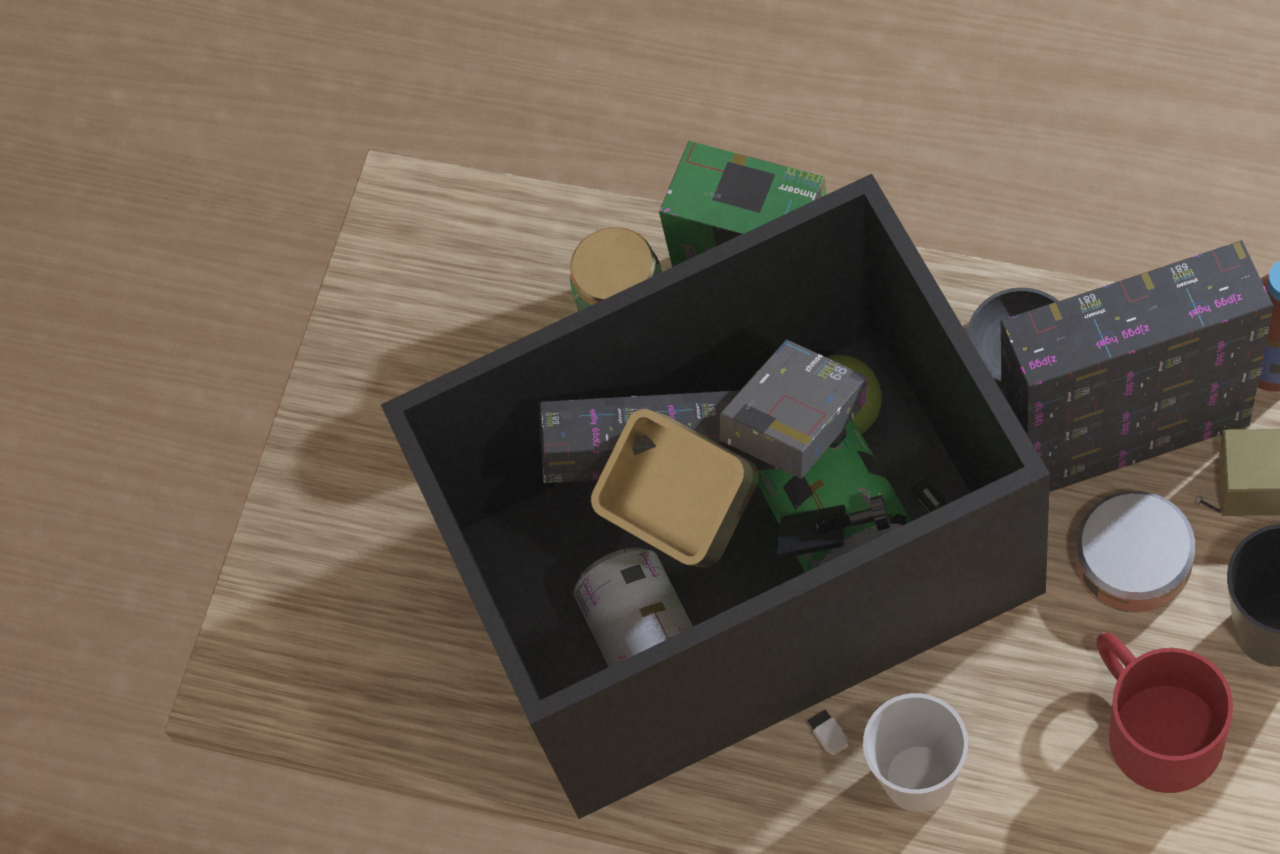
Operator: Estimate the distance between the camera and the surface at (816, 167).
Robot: 298 cm
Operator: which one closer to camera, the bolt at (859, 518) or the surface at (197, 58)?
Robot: the bolt at (859, 518)
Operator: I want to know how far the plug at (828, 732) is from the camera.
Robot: 194 cm
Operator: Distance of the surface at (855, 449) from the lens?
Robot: 192 cm
